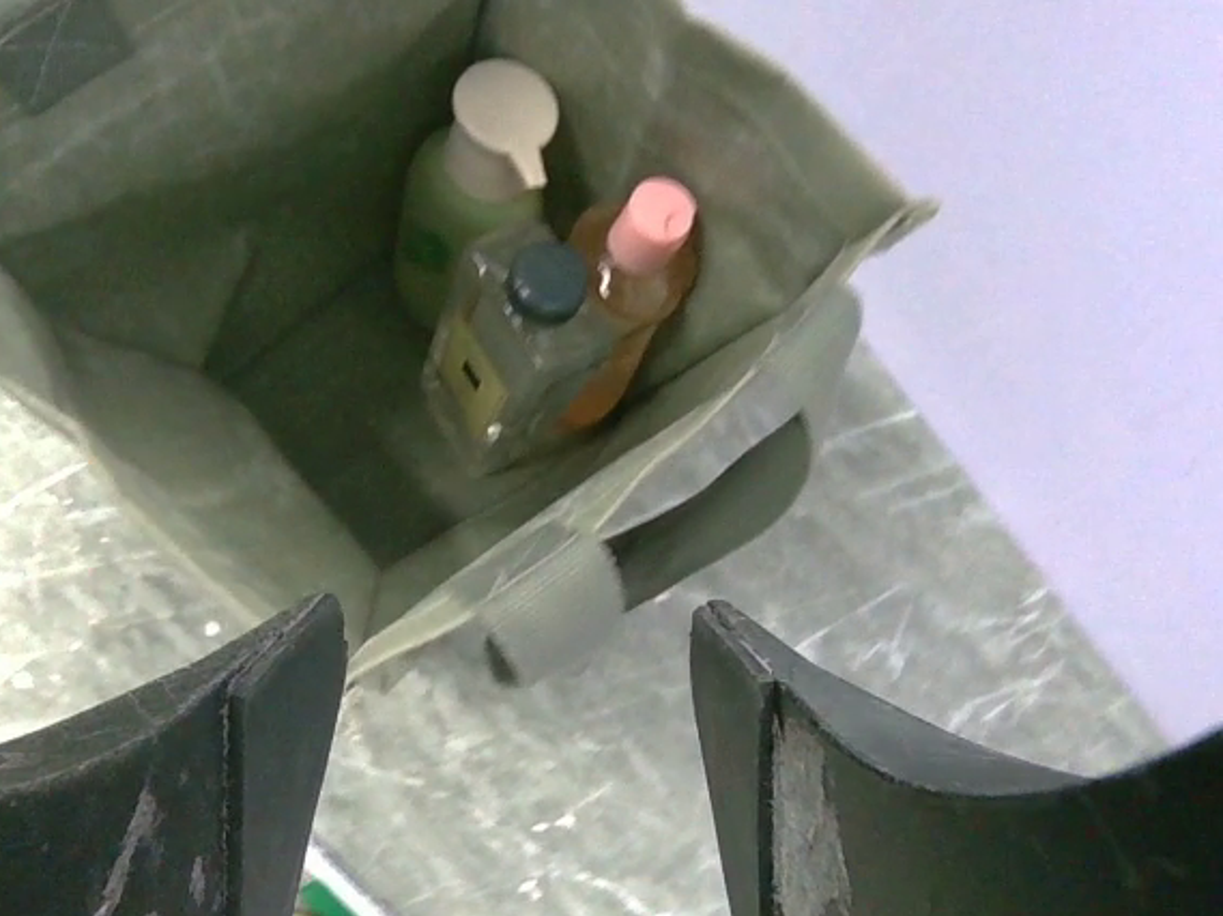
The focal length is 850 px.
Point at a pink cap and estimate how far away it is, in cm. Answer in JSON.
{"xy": [632, 259], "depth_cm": 37.3}
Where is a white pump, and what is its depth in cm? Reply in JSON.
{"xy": [461, 194], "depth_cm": 41.2}
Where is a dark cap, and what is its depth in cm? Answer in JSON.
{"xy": [547, 280], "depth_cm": 36.4}
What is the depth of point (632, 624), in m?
0.528
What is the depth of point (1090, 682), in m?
0.607
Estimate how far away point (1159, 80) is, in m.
0.390
